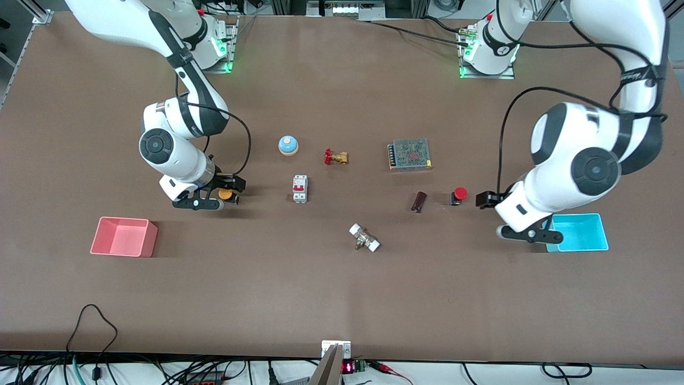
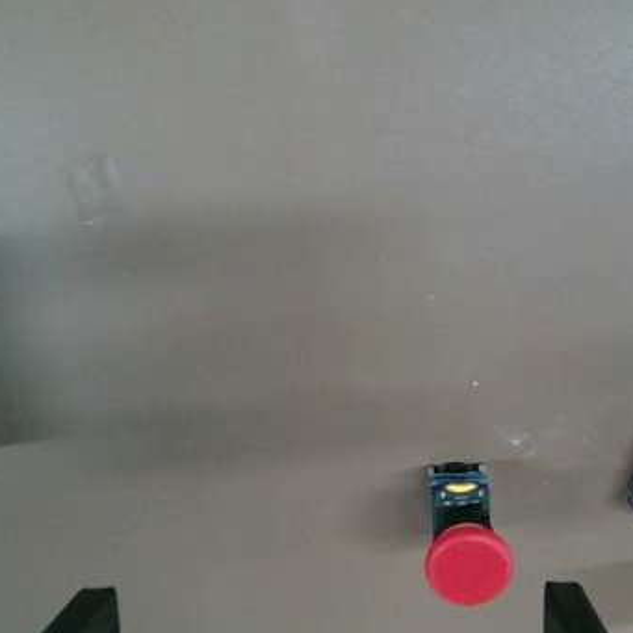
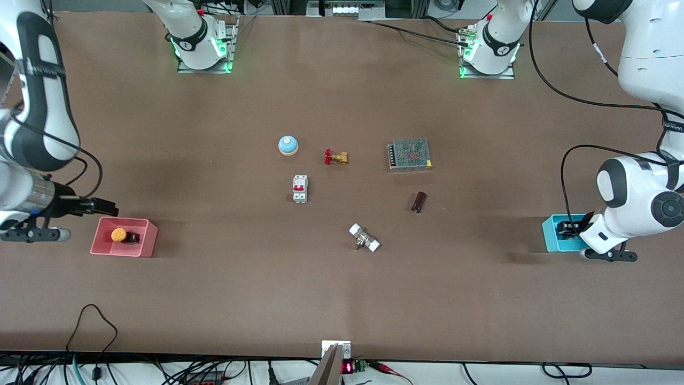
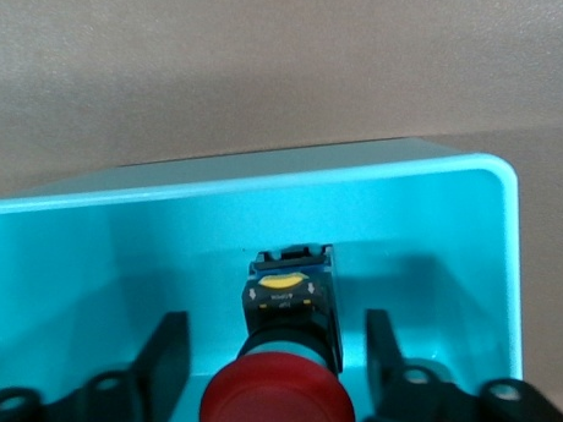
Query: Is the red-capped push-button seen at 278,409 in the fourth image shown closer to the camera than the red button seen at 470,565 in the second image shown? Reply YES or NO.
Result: YES
